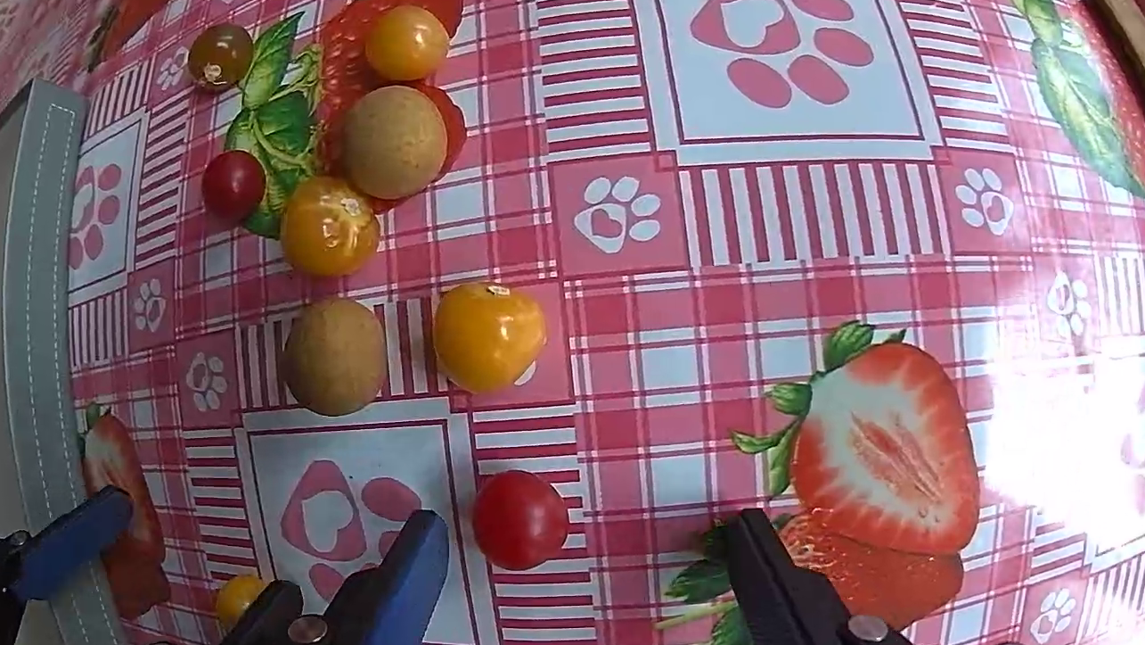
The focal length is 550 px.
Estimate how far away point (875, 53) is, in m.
0.113
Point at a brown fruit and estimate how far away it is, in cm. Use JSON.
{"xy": [333, 358], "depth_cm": 11.1}
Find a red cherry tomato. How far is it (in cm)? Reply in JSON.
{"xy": [521, 515], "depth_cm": 11.2}
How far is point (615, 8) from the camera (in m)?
0.121
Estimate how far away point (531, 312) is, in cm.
11.1
